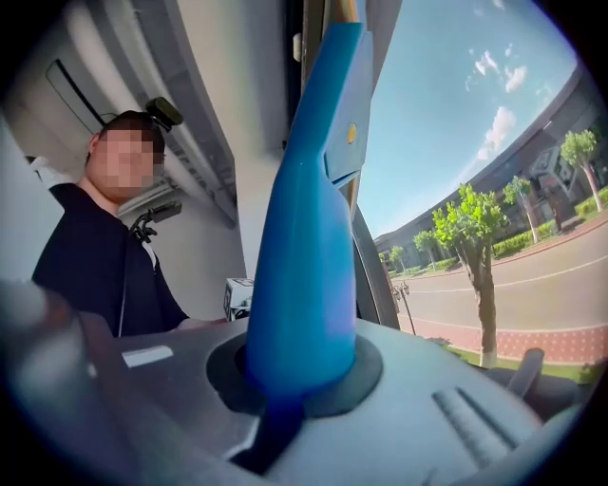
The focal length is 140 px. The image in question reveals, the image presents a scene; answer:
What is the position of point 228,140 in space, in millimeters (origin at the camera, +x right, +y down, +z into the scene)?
(-325, -441, 514)

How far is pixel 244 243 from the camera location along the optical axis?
0.49 metres

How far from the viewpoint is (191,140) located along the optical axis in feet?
1.87

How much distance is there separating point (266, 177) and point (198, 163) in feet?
1.83

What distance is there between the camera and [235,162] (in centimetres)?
60.7

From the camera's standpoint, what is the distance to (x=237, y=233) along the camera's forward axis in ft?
5.53

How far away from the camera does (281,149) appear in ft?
2.09

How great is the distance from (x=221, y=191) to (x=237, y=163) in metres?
0.53

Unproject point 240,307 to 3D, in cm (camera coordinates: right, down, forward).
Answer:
(-9.3, 10.1, 19.5)

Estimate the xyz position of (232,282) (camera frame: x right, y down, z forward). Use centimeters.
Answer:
(-11.6, 7.0, 21.9)

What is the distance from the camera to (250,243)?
0.49 m

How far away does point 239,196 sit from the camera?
1.797 ft

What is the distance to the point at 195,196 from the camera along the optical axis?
1004 millimetres

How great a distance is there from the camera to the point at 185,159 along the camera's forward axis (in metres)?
0.73
